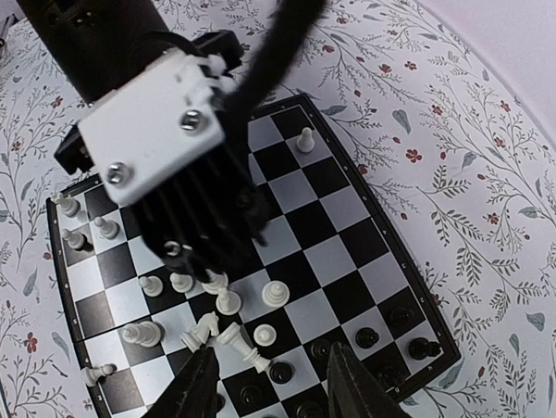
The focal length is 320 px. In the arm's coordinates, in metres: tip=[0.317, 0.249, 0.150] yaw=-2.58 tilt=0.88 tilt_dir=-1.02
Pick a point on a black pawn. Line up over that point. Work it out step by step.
Black pawn: at (420, 348)
Going straight down, the gripper lands at: (269, 348)
Offset right in the picture ≈ 0.111 m
Offset up in the picture ≈ -0.010 m
Picture right, in the arm's axes = (cos(yaw), sin(yaw)) = (cos(-2.58), sin(-2.58)) = (-0.846, -0.533)
Picture up, in the arm's axes = (-sin(yaw), cos(yaw)) = (0.533, -0.846)
Move = offset right × picture right + offset up × picture up = 0.111 × (-0.846, -0.533) + (-0.010) × (0.533, -0.846) = (-0.099, -0.051) m
Goal = tip + move = (0.317, 0.249) + (-0.099, -0.051) = (0.218, 0.198) m
Distance to move = √((-0.099)² + (-0.051)²) = 0.111 m
Lined up before moving (within 0.02 m)? 0.111 ≥ 0.02, so no
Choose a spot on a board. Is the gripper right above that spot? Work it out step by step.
Board: at (349, 271)
Going straight down, the gripper lands at: (269, 348)
Offset right in the picture ≈ 0.061 m
Offset up in the picture ≈ 0.055 m
Picture right, in the arm's axes = (cos(yaw), sin(yaw)) = (cos(-2.58), sin(-2.58)) = (-0.846, -0.533)
Picture up, in the arm's axes = (-sin(yaw), cos(yaw)) = (0.533, -0.846)
Move = offset right × picture right + offset up × picture up = 0.061 × (-0.846, -0.533) + 0.055 × (0.533, -0.846) = (-0.022, -0.079) m
Goal = tip + move = (0.317, 0.249) + (-0.022, -0.079) = (0.295, 0.170) m
Distance to move = √((-0.022)² + (-0.079)²) = 0.082 m
Lined up (within 0.02 m)? 0.082 ≥ 0.02, so no
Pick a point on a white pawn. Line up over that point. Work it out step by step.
White pawn: at (305, 144)
Going straight down, the gripper lands at: (269, 348)
Offset right in the picture ≈ 0.035 m
Offset up in the picture ≈ 0.164 m
Picture right, in the arm's axes = (cos(yaw), sin(yaw)) = (cos(-2.58), sin(-2.58)) = (-0.846, -0.533)
Picture up, in the arm's axes = (-sin(yaw), cos(yaw)) = (0.533, -0.846)
Move = offset right × picture right + offset up × picture up = 0.035 × (-0.846, -0.533) + 0.164 × (0.533, -0.846) = (0.058, -0.157) m
Goal = tip + move = (0.317, 0.249) + (0.058, -0.157) = (0.375, 0.092) m
Distance to move = √(0.058² + (-0.157)²) = 0.167 m
Lined up before moving (within 0.02 m)? 0.167 ≥ 0.02, so no
